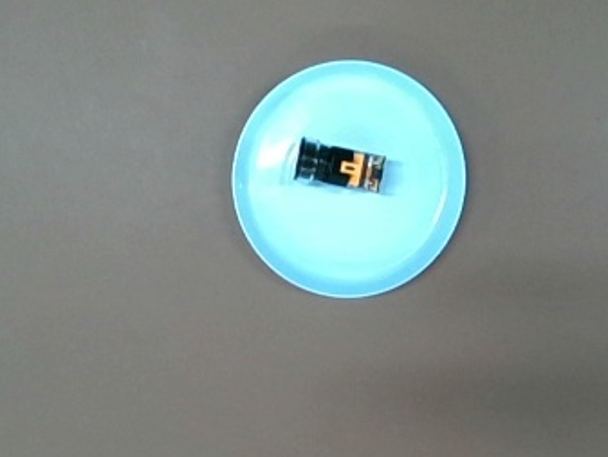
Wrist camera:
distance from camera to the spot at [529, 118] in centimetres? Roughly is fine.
57 centimetres.
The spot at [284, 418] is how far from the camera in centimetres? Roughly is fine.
59 centimetres.
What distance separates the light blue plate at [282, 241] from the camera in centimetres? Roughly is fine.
58 centimetres.
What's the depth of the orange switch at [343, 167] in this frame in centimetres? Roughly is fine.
54 centimetres.
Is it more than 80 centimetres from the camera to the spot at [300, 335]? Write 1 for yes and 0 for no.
0
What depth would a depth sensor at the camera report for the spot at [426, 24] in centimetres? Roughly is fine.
57 centimetres.
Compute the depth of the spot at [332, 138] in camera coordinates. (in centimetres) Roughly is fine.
57 centimetres.
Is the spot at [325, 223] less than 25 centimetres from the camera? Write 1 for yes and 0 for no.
0
